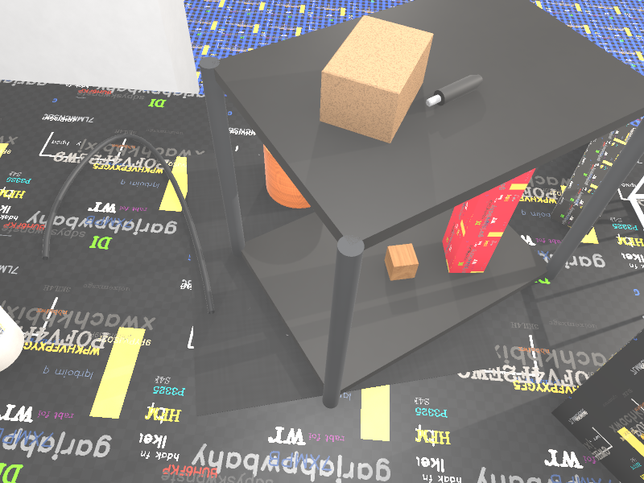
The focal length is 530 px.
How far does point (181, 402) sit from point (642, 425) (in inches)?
15.52

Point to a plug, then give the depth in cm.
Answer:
(455,90), 38.2 cm

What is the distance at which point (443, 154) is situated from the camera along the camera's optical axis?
0.357m

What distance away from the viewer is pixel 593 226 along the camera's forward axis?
2.056 feet

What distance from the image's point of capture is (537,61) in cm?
42.5

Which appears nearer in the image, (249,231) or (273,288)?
(273,288)

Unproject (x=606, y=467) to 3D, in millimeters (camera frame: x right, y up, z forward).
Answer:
(256, -203, 477)

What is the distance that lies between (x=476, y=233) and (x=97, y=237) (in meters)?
0.423

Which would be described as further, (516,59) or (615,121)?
(516,59)

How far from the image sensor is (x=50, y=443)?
47.5cm

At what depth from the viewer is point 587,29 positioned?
2462 mm

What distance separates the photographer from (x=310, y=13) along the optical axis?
2.463 meters

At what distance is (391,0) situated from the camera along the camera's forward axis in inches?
100.68

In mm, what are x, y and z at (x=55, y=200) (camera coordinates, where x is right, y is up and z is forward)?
(-321, 49, 636)

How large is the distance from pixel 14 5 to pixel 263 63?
1.595 meters

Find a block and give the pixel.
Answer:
[401,262]

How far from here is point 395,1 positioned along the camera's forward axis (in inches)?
100.55

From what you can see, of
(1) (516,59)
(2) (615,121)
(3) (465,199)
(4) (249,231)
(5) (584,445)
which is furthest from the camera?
(4) (249,231)

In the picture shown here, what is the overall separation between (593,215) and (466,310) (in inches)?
6.07

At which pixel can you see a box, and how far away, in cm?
(374,77), 33.6 cm
